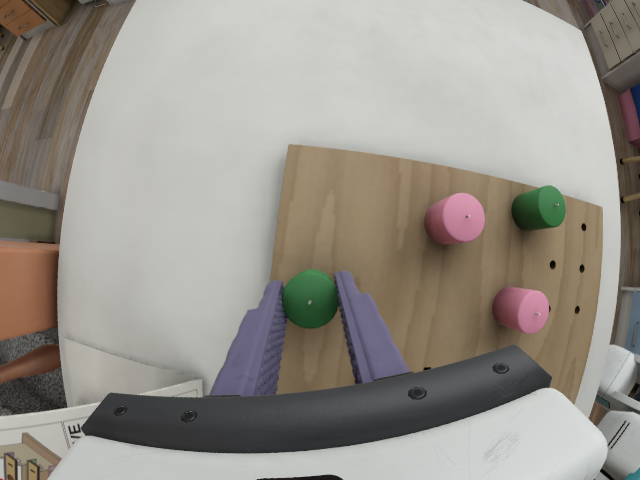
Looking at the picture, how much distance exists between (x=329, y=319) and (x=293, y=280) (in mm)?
33

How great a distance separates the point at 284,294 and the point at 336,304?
0.107ft

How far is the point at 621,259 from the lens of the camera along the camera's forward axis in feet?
3.407

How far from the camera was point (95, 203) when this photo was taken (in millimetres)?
261

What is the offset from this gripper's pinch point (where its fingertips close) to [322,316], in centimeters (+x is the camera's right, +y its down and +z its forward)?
(0.8, 1.1, -2.5)

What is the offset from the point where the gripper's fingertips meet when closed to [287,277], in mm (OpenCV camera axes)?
(-20, -6, 33)

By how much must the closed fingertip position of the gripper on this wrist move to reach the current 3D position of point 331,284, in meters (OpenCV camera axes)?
(0.013, -0.009, -0.023)

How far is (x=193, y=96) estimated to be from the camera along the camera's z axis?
266mm

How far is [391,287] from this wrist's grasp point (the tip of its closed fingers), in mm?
72

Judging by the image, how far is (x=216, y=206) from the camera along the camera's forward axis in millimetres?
259

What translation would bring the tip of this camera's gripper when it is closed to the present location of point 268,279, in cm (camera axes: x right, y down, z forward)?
(-3.8, -0.2, 5.1)

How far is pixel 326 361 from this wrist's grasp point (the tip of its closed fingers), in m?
0.071

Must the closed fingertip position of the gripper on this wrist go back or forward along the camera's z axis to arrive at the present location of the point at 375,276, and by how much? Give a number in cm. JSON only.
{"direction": "forward", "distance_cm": 3.2}

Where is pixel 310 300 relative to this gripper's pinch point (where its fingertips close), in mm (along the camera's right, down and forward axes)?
(1, 1, -25)

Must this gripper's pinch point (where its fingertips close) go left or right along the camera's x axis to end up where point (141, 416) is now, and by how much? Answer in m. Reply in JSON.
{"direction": "left", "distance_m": 0.043}

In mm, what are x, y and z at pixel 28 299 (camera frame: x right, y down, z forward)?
(-329, 67, 219)

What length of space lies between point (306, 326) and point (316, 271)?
0.038 meters

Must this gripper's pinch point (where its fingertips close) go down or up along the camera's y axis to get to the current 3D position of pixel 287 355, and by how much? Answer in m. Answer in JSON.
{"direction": "down", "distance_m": 0.059}

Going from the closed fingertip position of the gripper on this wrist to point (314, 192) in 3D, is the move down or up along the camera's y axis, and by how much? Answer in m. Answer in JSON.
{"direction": "up", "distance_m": 0.075}

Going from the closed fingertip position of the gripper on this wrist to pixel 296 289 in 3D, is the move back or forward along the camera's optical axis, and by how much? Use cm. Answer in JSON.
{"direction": "back", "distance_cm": 2.4}
